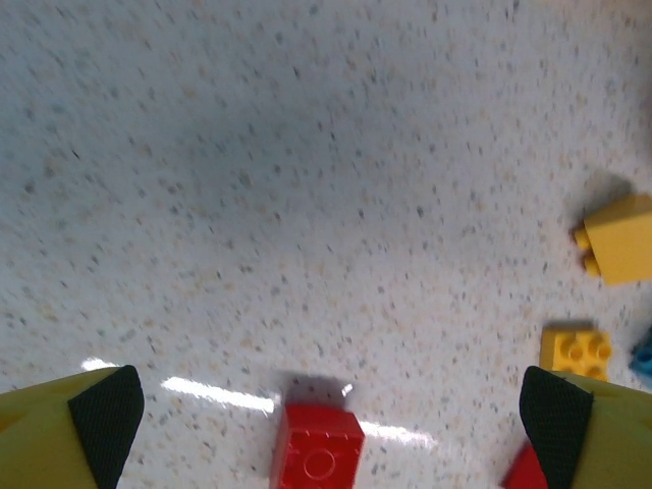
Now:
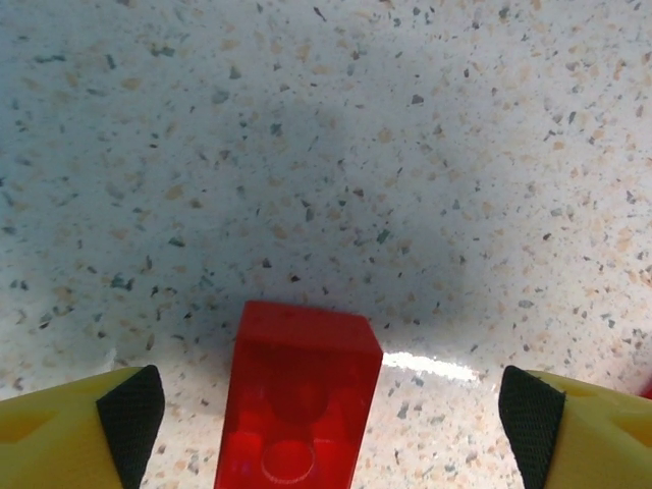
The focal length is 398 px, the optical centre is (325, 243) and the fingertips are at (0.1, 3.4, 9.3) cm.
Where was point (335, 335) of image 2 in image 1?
[337, 426]
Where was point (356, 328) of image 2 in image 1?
[348, 420]
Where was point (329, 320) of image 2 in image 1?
[332, 416]
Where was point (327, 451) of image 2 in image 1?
out of view
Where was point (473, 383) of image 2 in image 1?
[417, 450]
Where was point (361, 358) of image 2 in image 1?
[351, 441]
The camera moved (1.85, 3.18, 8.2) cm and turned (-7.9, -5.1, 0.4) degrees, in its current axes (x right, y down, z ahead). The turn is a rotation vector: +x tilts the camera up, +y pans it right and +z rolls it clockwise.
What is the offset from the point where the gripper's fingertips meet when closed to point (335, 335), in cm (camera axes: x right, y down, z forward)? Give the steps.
In image 1: (337, 426)
Lens distortion: small
Without the rotation = (337, 426) rotated by (7.9, 5.1, -0.4) degrees = (372, 364)
Shift in x = 372 - 335 = 37 px
Pixels from centre = 372 - 325 = 47 px
Depth = (focal length × move right - pixels from centre × move ahead) / shift = (398 × 1.85 - 47 × 8.2) / 37 = (736.3 - 385.4) / 37 = 350.9 / 37 = 9.5 cm
Right of the camera = (x - centre x) × depth / focal length = (335 - 325) × 9.5 / 398 = 0.2 cm
Down from the camera = (y - centre y) × depth / focal length = (335 - 243) × 9.5 / 398 = 2.2 cm
Offset = (right, down, depth) - fingertips = (0.2, 2.2, 9.5) - (0.1, 3.4, 9.3) = (0.1, -1.2, 0.2) cm
Between the fingers? maybe
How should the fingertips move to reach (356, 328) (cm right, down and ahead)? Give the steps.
In image 1: (348, 420)
Lens distortion: small
Without the rotation = (348, 420) rotated by (7.9, 5.1, -0.4) degrees = (383, 359)
Shift in y = 359 - 328 = 31 px
Pixels from centre = 359 - 243 = 116 px
Depth = (focal length × move down - pixels from centre × move ahead) / shift = (398 × 3.18 - 116 × 8.2) / 31 = (1265.64 - 951.2) / 31 = 314.44 / 31 = 10.1 cm
Right of the camera = (x - centre x) × depth / focal length = (356 - 325) × 10.1 / 398 = 0.8 cm
Down from the camera = (y - centre y) × depth / focal length = (328 - 243) × 10.1 / 398 = 2.2 cm
Offset = (right, down, depth) - fingertips = (0.8, 2.2, 10.1) - (0.1, 3.4, 9.3) = (0.7, -1.2, 0.8) cm
Between the fingers? maybe
